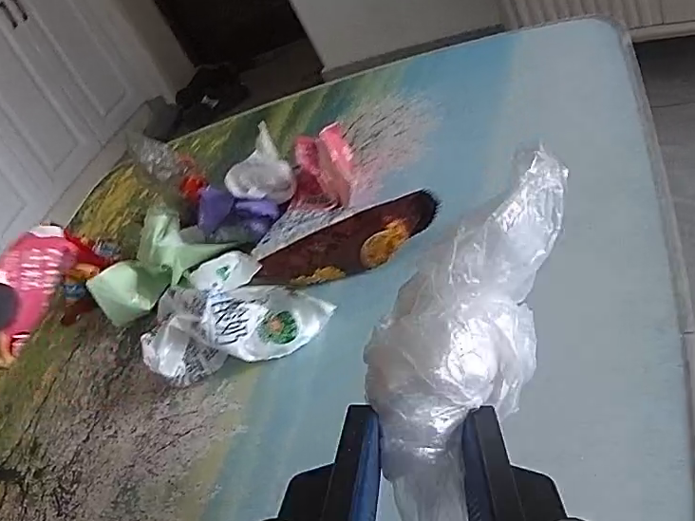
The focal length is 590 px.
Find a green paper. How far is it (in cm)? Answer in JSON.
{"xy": [144, 271], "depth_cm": 34.3}
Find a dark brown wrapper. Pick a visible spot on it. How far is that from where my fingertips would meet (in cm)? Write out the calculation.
Where the fingertips would meet: at (424, 438), depth: about 12.9 cm
Dark brown wrapper: at (353, 248), depth: about 29.2 cm
Ahead = object depth - fingertip depth = 29.2 - 12.9 = 16.3 cm
Right of the fingertips: about -3.4 cm
Down from the fingertips: about -5.1 cm
Total distance = sqrt(ahead^2 + right^2 + down^2) = sqrt(16.3^2 + (-3.4)^2 + (-5.1)^2) = 17.4 cm
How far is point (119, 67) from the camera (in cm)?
215.0
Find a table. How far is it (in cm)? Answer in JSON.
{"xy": [572, 110], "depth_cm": 33.3}
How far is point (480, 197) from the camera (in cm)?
30.9
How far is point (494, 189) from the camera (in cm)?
30.9
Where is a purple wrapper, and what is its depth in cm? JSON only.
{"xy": [239, 210], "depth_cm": 34.3}
